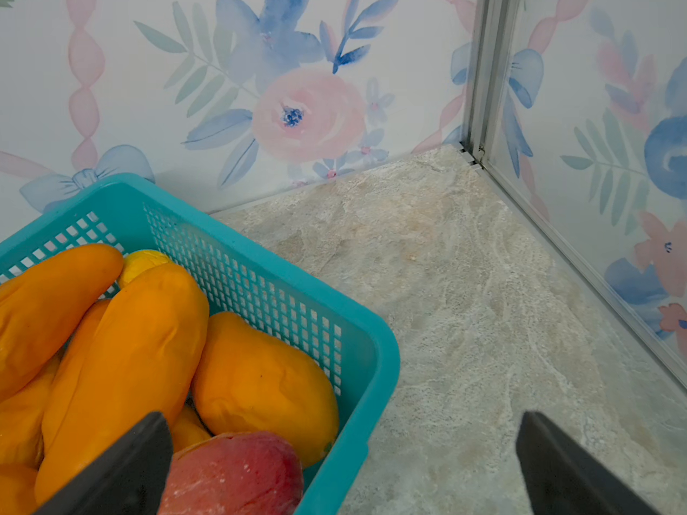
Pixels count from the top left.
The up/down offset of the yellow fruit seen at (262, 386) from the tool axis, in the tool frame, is 12.3 centimeters down.
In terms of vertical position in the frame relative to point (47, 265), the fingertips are further down.
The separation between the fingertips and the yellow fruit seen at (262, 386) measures 18.2 centimeters.
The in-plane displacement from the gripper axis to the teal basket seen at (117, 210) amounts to 24.9 centimeters to the left and 7.3 centimeters down.
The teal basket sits 38.6 centimeters from the camera.
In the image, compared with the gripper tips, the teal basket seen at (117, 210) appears higher.
